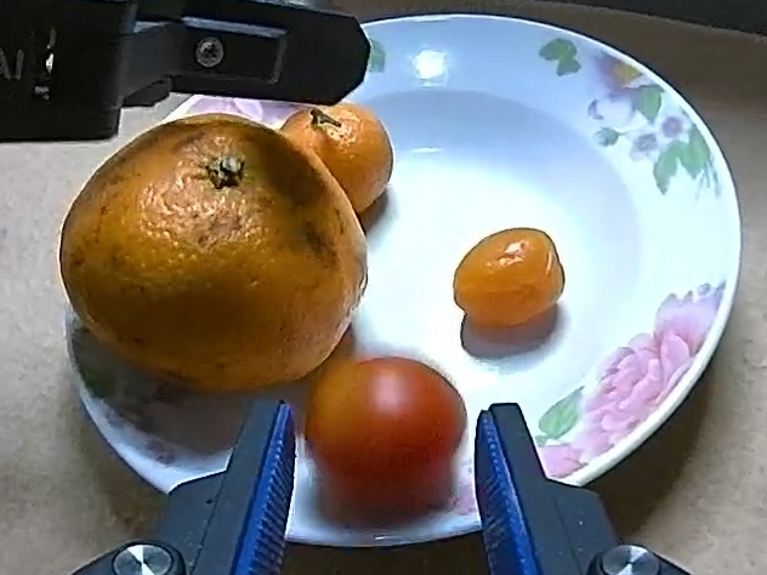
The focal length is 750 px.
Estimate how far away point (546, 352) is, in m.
0.177
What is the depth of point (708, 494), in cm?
15.1
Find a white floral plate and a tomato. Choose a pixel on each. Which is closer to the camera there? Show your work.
White floral plate: at (516, 121), depth ≈ 22.8 cm
Tomato: at (381, 422), depth ≈ 13.4 cm
Compare the depths: 13.4 < 22.8
Closer to the camera: tomato
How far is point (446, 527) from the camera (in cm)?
13.1
